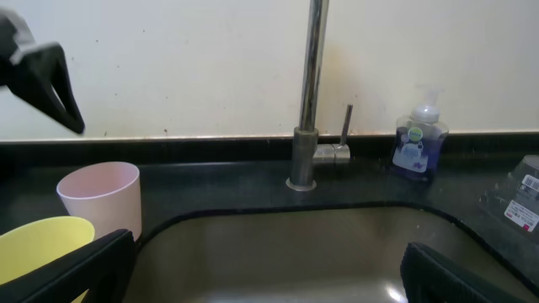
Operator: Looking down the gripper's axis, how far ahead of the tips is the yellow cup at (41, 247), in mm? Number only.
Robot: 97
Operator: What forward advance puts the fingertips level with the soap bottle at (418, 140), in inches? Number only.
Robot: 13.6
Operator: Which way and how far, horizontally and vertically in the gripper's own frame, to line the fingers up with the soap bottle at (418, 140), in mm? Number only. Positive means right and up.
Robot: 242, -118
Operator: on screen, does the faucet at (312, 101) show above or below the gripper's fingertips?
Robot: Above
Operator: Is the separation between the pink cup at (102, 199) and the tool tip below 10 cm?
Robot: No
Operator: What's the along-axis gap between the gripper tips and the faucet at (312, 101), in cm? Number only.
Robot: 30.8
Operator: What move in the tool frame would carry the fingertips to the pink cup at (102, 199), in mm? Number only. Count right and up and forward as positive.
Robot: -166, -91, 144
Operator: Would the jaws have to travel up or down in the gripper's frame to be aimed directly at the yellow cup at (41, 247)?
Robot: down
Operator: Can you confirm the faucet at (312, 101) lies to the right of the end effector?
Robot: Yes
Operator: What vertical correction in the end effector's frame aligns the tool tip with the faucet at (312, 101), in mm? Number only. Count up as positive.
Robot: -42
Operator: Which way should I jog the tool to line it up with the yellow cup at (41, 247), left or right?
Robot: left
